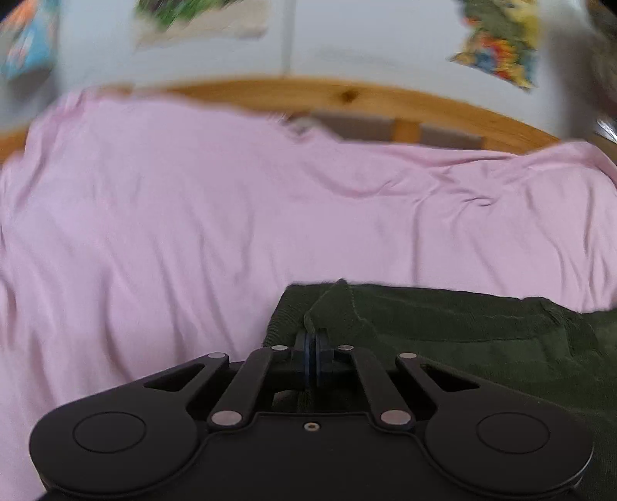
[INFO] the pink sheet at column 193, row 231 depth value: 24.3 centimetres
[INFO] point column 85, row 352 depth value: 13.1 centimetres
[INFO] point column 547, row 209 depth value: 36.8 centimetres
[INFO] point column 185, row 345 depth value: 18.6 centimetres
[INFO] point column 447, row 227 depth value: 35.6 centimetres
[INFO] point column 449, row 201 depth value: 38.7 centimetres
